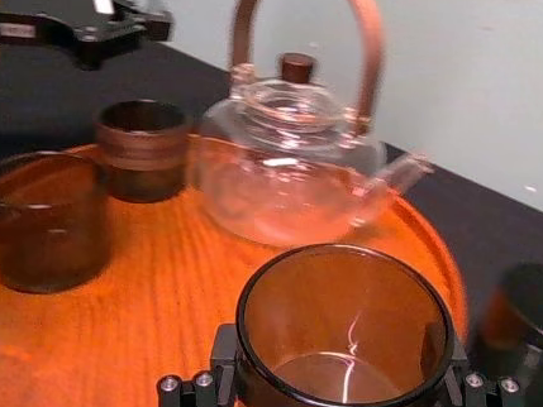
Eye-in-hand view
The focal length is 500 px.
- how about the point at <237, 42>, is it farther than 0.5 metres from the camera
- no
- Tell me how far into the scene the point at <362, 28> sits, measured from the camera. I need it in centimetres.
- 29.6 centimetres
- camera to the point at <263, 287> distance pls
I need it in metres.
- 0.180 metres
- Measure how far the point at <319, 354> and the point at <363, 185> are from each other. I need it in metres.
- 0.161 metres
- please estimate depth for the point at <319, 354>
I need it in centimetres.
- 19.8 centimetres
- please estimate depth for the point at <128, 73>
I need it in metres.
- 0.690 metres
